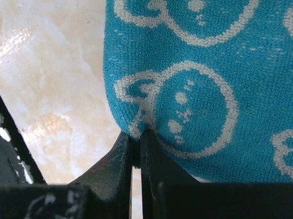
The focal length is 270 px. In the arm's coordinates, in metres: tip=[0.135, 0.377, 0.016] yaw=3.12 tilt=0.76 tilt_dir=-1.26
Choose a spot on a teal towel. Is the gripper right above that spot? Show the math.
Teal towel: pixel (281, 70)
Going straight down, the gripper lands at: (140, 134)
Gap right in the picture ≈ 0.068 m
Gap up in the picture ≈ 0.037 m
Picture right, in the arm's axes = (cos(yaw), sin(yaw)) = (cos(3.12), sin(3.12)) = (-1.000, 0.022)
Picture up, in the arm's axes = (-sin(yaw), cos(yaw)) = (-0.022, -1.000)
Move = gap right × picture right + gap up × picture up = 0.068 × (-1.000, 0.022) + 0.037 × (-0.022, -1.000) = (-0.069, -0.036) m
Target = tip + move = (0.135, 0.377) + (-0.069, -0.036) = (0.066, 0.341) m
Distance to move = √((-0.069)² + (-0.036)²) = 0.078 m
Lined up (within 0.02 m)? 0.078 ≥ 0.02, so no
